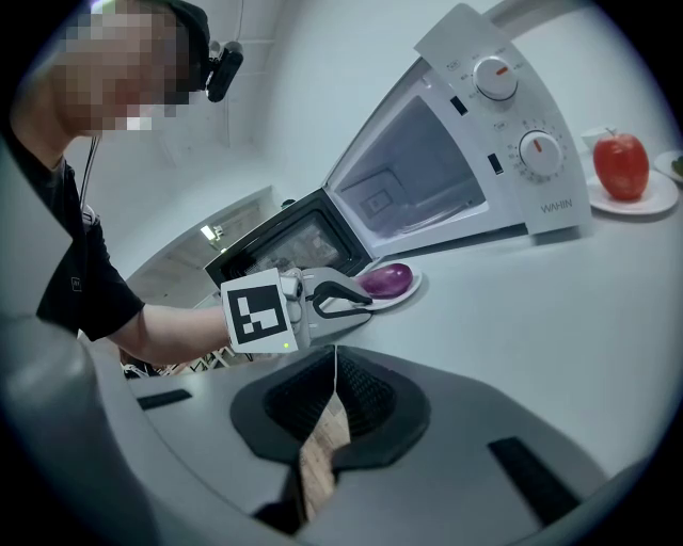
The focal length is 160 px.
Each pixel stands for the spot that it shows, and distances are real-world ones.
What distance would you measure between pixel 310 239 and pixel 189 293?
206.16 inches

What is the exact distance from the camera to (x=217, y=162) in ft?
6.215

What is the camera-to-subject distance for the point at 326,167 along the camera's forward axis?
1622mm

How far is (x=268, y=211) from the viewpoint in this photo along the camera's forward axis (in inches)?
125.29

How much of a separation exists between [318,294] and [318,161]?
189.9 cm

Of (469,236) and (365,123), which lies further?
(469,236)

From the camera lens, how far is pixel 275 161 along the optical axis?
2.136 metres

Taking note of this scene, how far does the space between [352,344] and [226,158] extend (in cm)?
317.2

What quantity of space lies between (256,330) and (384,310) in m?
0.174

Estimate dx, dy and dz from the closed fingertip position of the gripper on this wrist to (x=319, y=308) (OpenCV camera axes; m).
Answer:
(-0.020, 0.000, 0.109)

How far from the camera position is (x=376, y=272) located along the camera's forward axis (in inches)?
9.70

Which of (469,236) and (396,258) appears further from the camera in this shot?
(396,258)

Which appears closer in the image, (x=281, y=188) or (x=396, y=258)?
(x=396, y=258)

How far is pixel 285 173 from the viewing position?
2181mm

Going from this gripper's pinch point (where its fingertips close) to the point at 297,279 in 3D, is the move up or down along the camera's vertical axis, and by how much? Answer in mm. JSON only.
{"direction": "up", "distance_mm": 41}

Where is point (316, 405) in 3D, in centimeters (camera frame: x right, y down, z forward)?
(-1.4, 8.5, 8.2)

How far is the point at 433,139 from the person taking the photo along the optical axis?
0.322m

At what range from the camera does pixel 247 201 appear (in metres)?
2.237

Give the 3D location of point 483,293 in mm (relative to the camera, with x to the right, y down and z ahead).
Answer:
(152, 25, 135)

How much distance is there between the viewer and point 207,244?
12.063ft

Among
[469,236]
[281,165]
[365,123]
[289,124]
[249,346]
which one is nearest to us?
[249,346]

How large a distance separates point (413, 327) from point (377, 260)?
27.7 centimetres

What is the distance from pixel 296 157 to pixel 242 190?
990 mm

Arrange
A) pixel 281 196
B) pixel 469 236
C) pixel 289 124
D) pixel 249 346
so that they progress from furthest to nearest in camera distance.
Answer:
1. pixel 281 196
2. pixel 289 124
3. pixel 469 236
4. pixel 249 346

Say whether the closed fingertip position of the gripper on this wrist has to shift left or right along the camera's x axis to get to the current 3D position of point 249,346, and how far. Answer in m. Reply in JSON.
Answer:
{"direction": "left", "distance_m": 0.077}

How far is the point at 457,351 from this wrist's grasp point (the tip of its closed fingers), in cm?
10.8

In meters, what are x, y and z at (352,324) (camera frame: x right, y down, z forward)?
(0.019, 0.079, 0.224)
